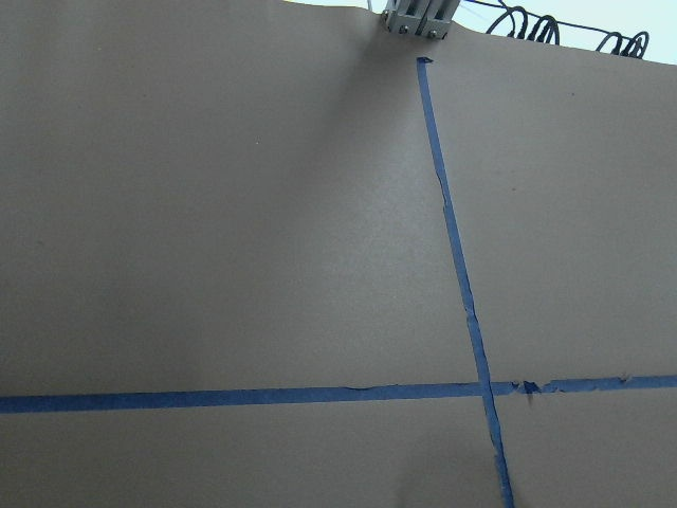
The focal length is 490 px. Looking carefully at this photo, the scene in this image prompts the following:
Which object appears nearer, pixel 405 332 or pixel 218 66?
pixel 405 332

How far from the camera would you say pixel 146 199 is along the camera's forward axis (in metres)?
0.376

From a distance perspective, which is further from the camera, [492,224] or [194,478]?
[492,224]

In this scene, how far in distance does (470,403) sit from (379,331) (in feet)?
0.281

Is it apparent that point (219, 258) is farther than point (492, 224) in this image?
No

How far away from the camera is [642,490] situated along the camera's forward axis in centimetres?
37.0

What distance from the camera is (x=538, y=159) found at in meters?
0.498

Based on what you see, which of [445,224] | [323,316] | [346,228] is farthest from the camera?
[445,224]

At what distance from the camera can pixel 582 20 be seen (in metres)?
0.810

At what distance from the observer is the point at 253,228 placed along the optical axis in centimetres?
38.7

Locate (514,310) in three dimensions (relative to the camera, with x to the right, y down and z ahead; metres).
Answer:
(0.147, 0.045, 0.412)

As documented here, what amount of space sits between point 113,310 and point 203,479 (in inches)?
4.99

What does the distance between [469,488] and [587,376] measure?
0.144 metres

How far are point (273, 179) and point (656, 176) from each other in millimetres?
417

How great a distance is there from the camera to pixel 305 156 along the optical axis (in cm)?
43.0

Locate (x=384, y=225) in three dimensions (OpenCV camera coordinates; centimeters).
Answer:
(3.9, -2.6, 41.8)

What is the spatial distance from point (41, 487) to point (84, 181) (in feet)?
0.690

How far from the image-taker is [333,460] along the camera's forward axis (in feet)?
1.071

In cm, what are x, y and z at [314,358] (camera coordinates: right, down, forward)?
(-1.8, 7.3, 35.4)

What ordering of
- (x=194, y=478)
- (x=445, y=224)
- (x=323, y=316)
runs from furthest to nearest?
1. (x=445, y=224)
2. (x=323, y=316)
3. (x=194, y=478)

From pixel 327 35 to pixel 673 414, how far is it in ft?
1.539

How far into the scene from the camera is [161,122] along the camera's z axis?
1.342 ft

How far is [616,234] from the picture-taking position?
1.572 ft
